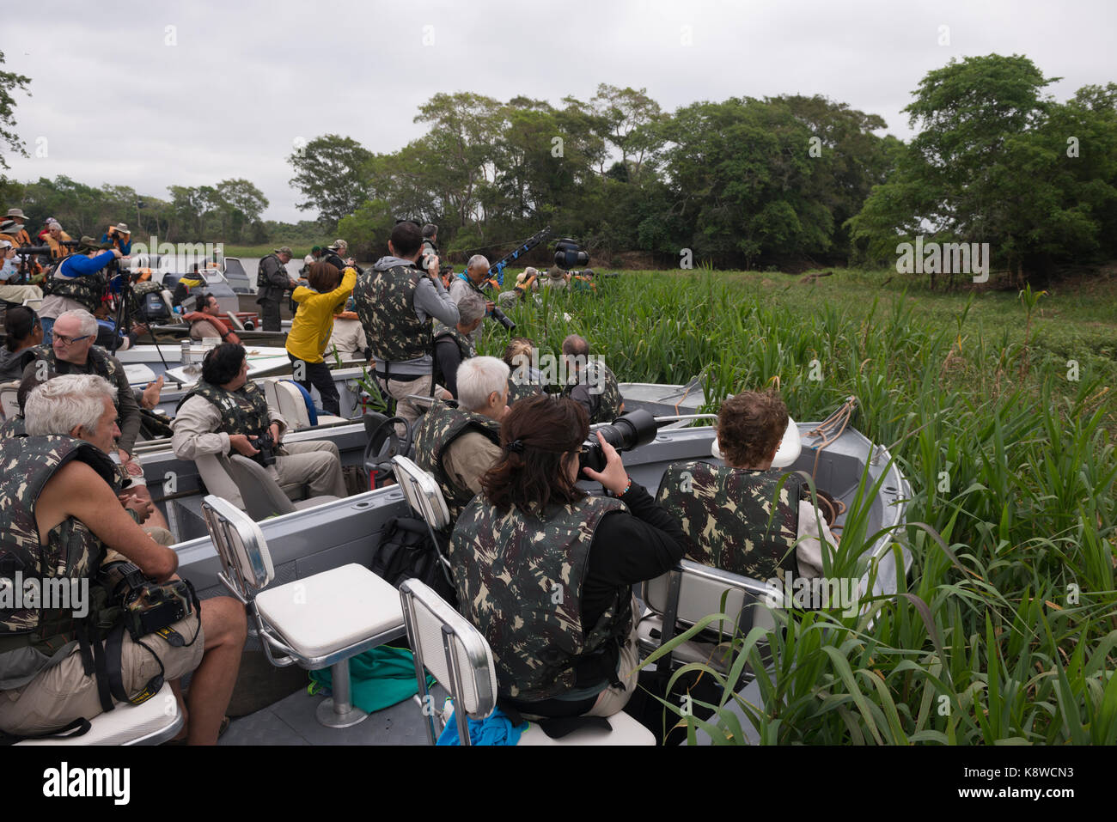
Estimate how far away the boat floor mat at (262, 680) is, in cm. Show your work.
Edges: (235, 683), (308, 683)
Actual size ≈ 25.3 cm
Apparent size = 308 - 235 = 73 px
Focal length ≈ 670 px
Depth = focal length * actual size / apparent size = 670 * 25.3 / 73 = 232.2 cm
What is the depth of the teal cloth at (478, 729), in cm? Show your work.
Edges: (444, 727), (528, 728)
Actual size ≈ 20.1 cm
Apparent size = sqrt((528 - 444)^2 + (728 - 727)^2) = 84 px
Depth = focal length * actual size / apparent size = 670 * 20.1 / 84 = 160.3 cm
